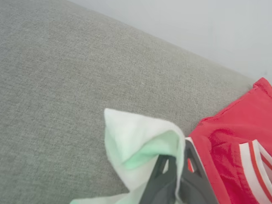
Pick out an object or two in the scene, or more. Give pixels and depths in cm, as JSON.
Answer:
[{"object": "pale wall", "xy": [248, 17], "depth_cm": 47.7}]

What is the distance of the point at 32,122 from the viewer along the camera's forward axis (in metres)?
0.166

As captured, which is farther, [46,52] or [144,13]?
[144,13]

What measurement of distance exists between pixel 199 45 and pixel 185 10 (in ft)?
0.328

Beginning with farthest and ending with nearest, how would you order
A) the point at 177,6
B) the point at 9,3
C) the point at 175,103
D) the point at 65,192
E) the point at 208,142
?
the point at 177,6
the point at 9,3
the point at 175,103
the point at 208,142
the point at 65,192

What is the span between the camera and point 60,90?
0.635 ft

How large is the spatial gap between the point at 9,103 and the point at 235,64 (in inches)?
21.94

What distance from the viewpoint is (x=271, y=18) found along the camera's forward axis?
0.470m

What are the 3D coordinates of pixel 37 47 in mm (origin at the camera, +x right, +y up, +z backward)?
(-95, 53, -227)

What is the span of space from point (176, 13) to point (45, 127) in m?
0.438

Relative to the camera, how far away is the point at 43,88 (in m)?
0.191

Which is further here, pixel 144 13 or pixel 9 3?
pixel 144 13

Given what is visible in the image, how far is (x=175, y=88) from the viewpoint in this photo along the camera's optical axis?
0.799 feet

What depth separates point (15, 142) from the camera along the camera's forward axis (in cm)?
15.3

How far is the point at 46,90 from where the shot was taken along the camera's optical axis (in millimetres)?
190

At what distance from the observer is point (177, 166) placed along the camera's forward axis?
7.8 cm

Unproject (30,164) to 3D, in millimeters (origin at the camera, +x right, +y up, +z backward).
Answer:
(-66, -40, -145)

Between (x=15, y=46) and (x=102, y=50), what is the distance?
0.272ft
